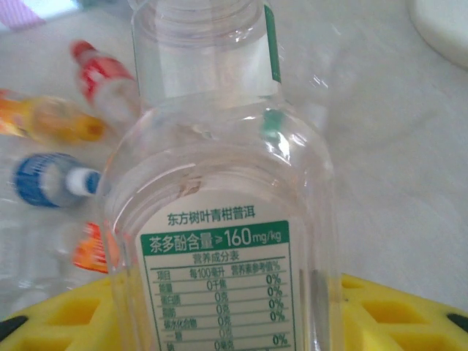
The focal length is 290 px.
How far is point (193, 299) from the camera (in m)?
0.062
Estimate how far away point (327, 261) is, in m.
0.236
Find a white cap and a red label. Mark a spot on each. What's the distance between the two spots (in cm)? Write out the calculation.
White cap: pixel (82, 180), depth ≈ 30.7 cm
Red label: pixel (101, 69), depth ≈ 32.0 cm
Gap across the image ≈ 12.5 cm
Depth gap = 32.0 − 30.7 = 1.3 cm
Total distance = √(gap across the image² + depth gap²) = √(12.5² + 1.3²) = 12.6 cm
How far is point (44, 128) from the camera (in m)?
0.360
